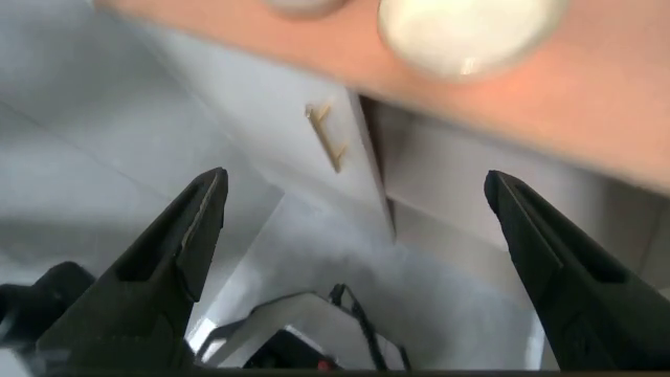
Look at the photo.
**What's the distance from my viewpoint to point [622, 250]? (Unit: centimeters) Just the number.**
52.7

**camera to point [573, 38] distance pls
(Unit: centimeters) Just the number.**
30.0

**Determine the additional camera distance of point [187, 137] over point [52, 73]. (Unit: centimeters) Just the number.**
22.4

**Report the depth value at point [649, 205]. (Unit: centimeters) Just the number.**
54.5

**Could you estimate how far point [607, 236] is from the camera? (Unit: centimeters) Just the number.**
54.3

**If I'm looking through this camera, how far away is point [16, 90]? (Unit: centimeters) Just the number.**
47.2

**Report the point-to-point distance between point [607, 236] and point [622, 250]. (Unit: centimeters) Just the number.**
2.7

